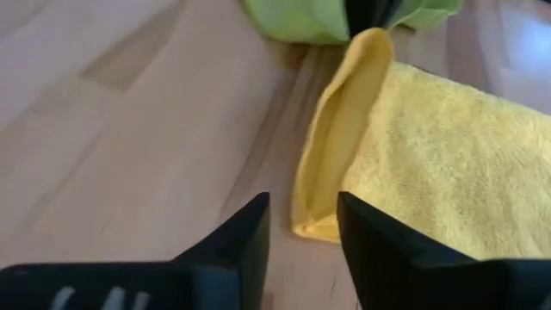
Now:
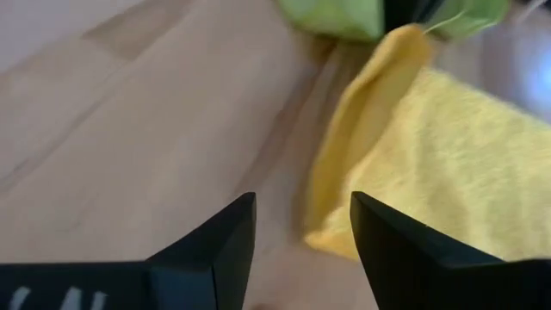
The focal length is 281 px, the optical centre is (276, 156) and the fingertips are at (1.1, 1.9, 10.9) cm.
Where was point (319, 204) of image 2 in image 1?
[304, 199]
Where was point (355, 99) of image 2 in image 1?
[330, 101]
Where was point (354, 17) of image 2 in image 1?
[321, 25]
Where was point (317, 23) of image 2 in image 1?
[289, 34]
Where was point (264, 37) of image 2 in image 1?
[242, 52]
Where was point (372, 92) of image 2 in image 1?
[345, 93]
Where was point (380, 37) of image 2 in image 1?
[347, 41]
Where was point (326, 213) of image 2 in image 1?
[310, 206]
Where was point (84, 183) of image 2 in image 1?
[100, 202]
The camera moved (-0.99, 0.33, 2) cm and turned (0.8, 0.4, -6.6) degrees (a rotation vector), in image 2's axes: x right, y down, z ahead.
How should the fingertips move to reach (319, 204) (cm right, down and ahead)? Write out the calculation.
Same point in image 1: (304, 199)
Lens distortion: small
Without the rotation = (304, 199) rotated by (-0.8, -0.4, 6.6) degrees = (297, 206)
Shift in x = 297 − 319 = -22 px
Pixels from centre = 297 − 276 = 21 px
Depth = (focal length × move right − pixels from centre × move ahead) ÷ shift = (281 × (-0.99) − 21 × 2) ÷ (-22) = (-278.19 − 42) ÷ (-22) = -320.19 ÷ (-22) = 14.6 cm
Right of the camera = (x − centre x) × depth ÷ focal length = (319 − 276) × 14.6 ÷ 281 = 2.2 cm
Down from the camera = (y − centre y) × depth ÷ focal length = (204 − 156) × 14.6 ÷ 281 = 2.5 cm
From the fingertips = (right, down, depth) − fingertips = (2.2, 2.5, 14.6) − (1.1, 1.9, 10.9) = (1.1, 0.6, 3.7) cm
Between the fingers? no
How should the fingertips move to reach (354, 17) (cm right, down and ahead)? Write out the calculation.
Same point in image 1: (321, 25)
Lens distortion: small
Without the rotation = (321, 25) rotated by (-0.8, -0.4, 6.6) degrees = (333, 36)
Shift in x = 333 − 354 = -21 px
Pixels from centre = 333 − 276 = 57 px
Depth = (focal length × move right − pixels from centre × move ahead) ÷ shift = (281 × (-0.99) − 57 × 2) ÷ (-21) = (-278.19 − 114) ÷ (-21) = -392.19 ÷ (-21) = 18.7 cm
Right of the camera = (x − centre x) × depth ÷ focal length = (354 − 276) × 18.7 ÷ 281 = 5.2 cm
Down from the camera = (y − centre y) × depth ÷ focal length = (17 − 156) × 18.7 ÷ 281 = -9.3 cm
From the fingertips = (right, down, depth) − fingertips = (5.2, -9.3, 18.7) − (1.1, 1.9, 10.9) = (4.1, -11.2, 7.8) cm
Between the fingers? no
